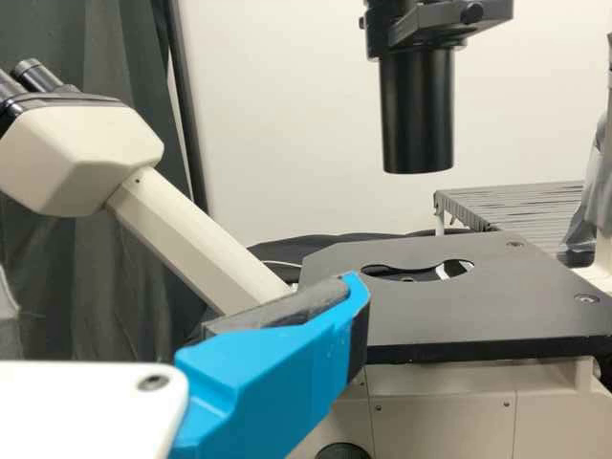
What's the distance to the spot at 568,300 from the camera position? (Unit: cm)
25.0

Is the spot at 511,241 or is the spot at 577,279 the farther one from the camera?
spot at 511,241

Could you estimate how far the spot at 264,181 is from the camera? (Unit: cm)
111.2

Judging from the image, how far is the spot at 568,300 from the spot at 531,111? (Unit: cm)
84.4

Out of the spot at 531,111 and the spot at 151,335, which one is the farther away?
spot at 151,335

How far is the spot at 130,319 from me, looking through this camera? (Unit: cm)
103.3

Estimate, in the real 3D scene, the distance from the spot at 577,279 to the spot at 511,241. (Unit: cm)
8.7

